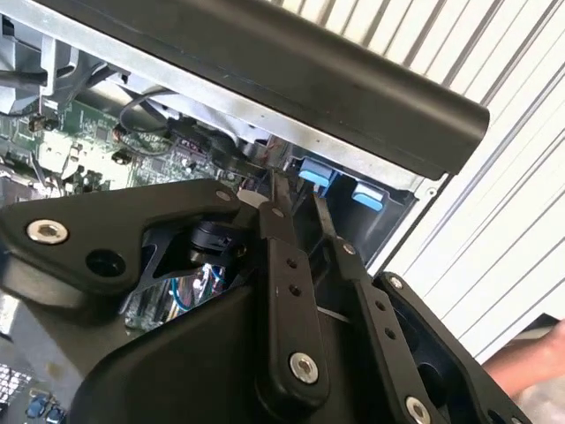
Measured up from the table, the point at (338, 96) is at 158 millimeters.
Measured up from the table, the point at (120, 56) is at 154 millimeters.
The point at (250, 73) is 157 millimeters above the table.
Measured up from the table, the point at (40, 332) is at 277 millimeters.
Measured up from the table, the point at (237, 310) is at 260 millimeters.
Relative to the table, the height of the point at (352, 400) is 273 millimeters.
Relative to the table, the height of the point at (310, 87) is 158 millimeters.
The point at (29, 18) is 153 millimeters above the table.
